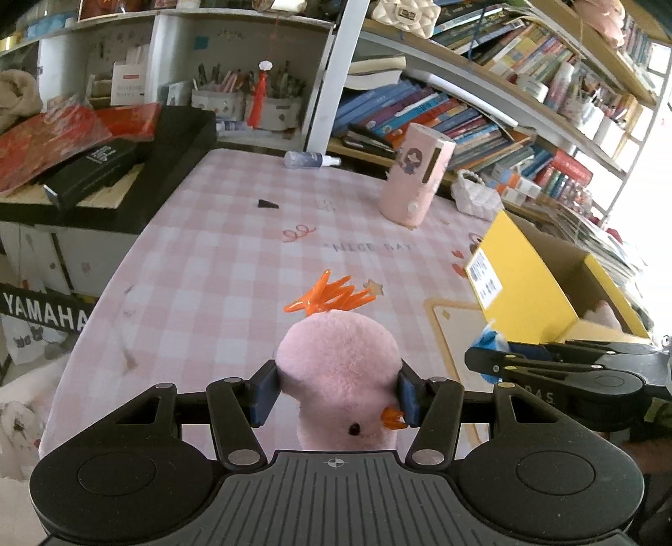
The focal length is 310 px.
The range from the camera to the pink plush chick seen at (x=336, y=370) is 117 mm.
Seen from the camera, of the point at (x=599, y=310) and the point at (x=99, y=254) the further one is the point at (x=99, y=254).
Straight-line distance, the point at (x=599, y=310) to the pink plush chick seen at (x=336, y=370): 441 mm.
distance from the point at (x=465, y=53) to the point at (x=99, y=254) is roughly 1189 mm
In the real scene, the point at (x=223, y=145) and the point at (x=523, y=460) are separated by 736 mm, point to point.
Ranking the point at (x=378, y=342) and the point at (x=223, y=145) by depth, the farther comes out as the point at (x=223, y=145).
The point at (x=465, y=53) lies at roughly 527 mm from the camera.
From the look of it, the point at (x=166, y=489) is 45 mm from the camera.
